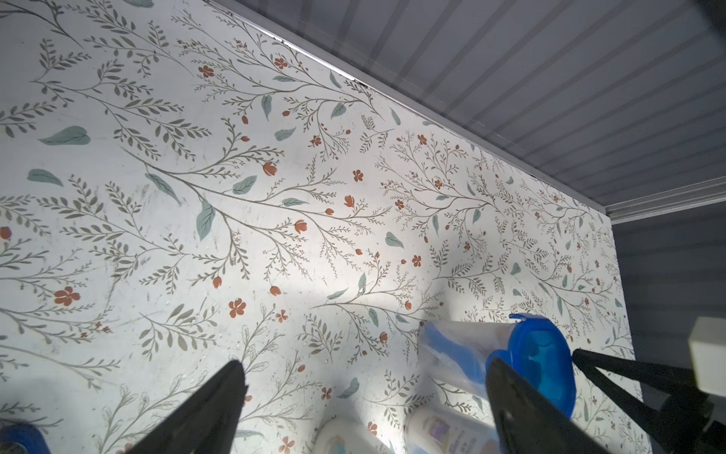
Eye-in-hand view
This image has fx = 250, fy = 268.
> What advance is still needed to bring the fingertips level with the lid located at column 538, row 355?
3.6 inches.
> The lid located at column 538, row 355, left or right of the fingertips, and how much?
6.2 inches to the right.
